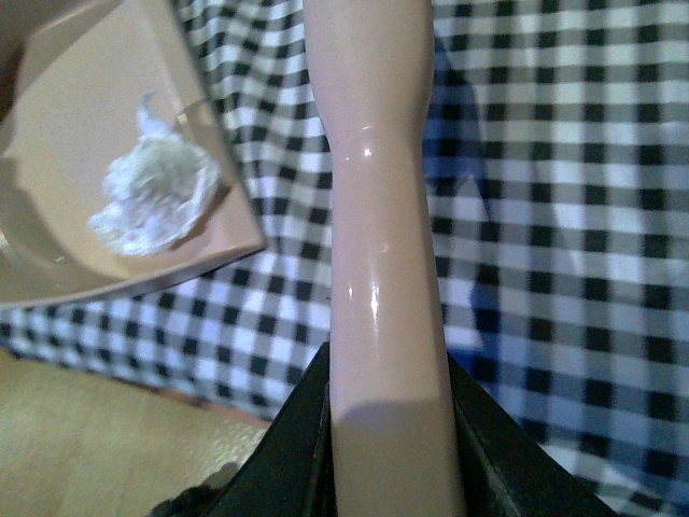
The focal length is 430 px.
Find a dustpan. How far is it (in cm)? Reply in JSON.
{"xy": [65, 129], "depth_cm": 25.8}
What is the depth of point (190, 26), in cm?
26.7
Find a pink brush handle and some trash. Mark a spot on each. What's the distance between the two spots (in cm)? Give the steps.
Pink brush handle: pixel (377, 215), depth ≈ 9.1 cm
Trash: pixel (156, 194), depth ≈ 21.8 cm
Offset across the image ≈ 10.6 cm
Depth offset = 21.8 - 9.1 = 12.7 cm
Distance = √(offset across the image² + depth offset²) = √(10.6² + 12.7²) = 16.5 cm
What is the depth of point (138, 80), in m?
0.255
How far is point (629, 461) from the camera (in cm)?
15.8
